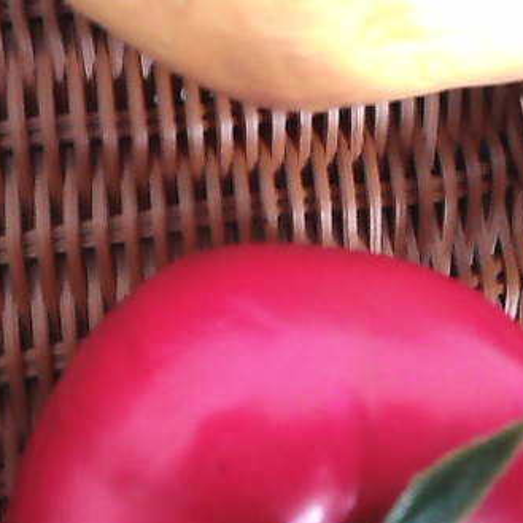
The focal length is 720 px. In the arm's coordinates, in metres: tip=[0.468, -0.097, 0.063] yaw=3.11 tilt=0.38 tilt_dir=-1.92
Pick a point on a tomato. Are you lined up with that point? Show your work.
Tomato: pixel (302, 428)
Going straight down, the gripper lands at: (255, 377)
Gap right in the image ≈ -0.001 m
Gap up in the image ≈ 0.006 m, after correcting for the viewing angle (in raw pixels, the point is below the landing spot)
Image right, in the arm's axes = (cos(yaw), sin(yaw)) = (cos(3.11), sin(3.11)) = (-1.000, 0.032)
Image up, in the arm's axes = (-sin(yaw), cos(yaw)) = (-0.032, -1.000)
Move = gap right * image right + gap up * image up = -0.001 * (-1.000, 0.032) + 0.006 * (-0.032, -1.000) = (0.001, -0.006) m
Goal = tip + move = (0.468, -0.097) + (0.001, -0.006) = (0.469, -0.103) m
Length of the move = sqrt(0.001^2 + (-0.006)^2) = 0.006 m
Lined up (within 0.02 m)? 0.006 < 0.02, so yes
